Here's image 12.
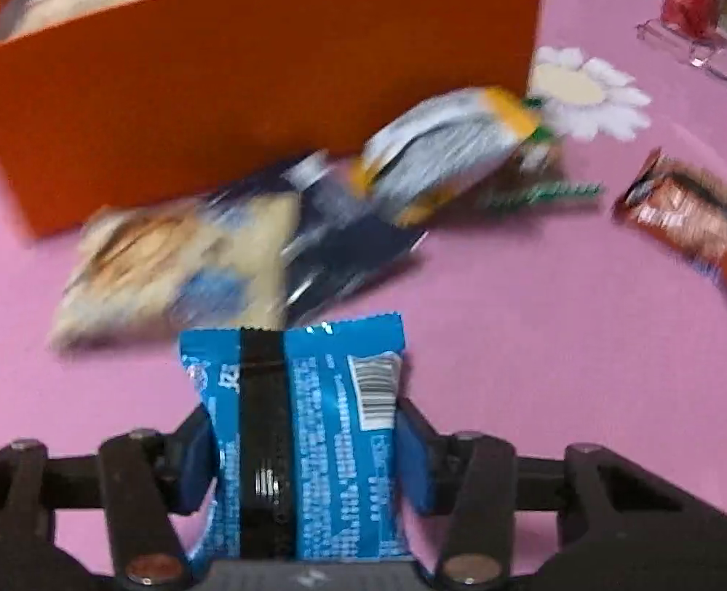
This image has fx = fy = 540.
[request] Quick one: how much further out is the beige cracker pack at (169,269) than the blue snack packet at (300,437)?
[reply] Close to 5.2 cm.
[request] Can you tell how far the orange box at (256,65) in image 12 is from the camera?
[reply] I'd estimate 21.2 cm.
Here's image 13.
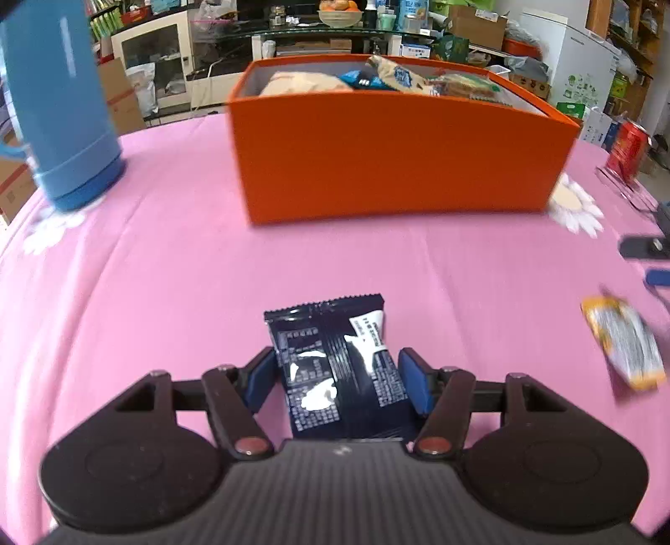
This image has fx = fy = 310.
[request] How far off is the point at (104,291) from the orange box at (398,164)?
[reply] Around 23.9 cm.
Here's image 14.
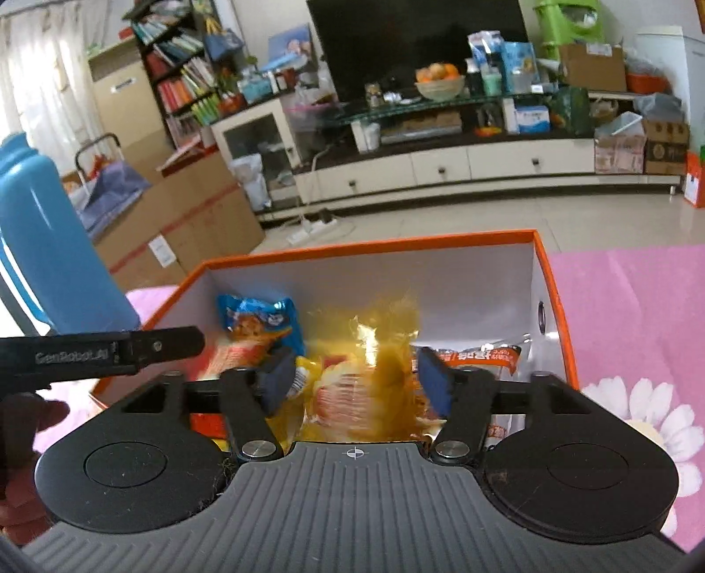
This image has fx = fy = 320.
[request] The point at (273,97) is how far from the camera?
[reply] 141.9 cm or so.
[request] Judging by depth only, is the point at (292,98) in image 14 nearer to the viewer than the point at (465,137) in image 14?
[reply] no
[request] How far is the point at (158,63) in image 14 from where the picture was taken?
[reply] Roughly 161.2 cm.
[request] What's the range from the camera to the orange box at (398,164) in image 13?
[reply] Maybe 20.7 cm.
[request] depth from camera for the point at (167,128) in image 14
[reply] Roughly 191.9 cm.
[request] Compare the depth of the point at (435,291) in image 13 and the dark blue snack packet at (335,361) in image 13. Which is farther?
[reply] I think the point at (435,291) in image 13.
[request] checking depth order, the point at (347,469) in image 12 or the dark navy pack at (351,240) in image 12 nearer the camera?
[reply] The point at (347,469) in image 12, by the look of it.
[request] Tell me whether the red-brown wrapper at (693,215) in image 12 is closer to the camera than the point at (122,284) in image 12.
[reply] no
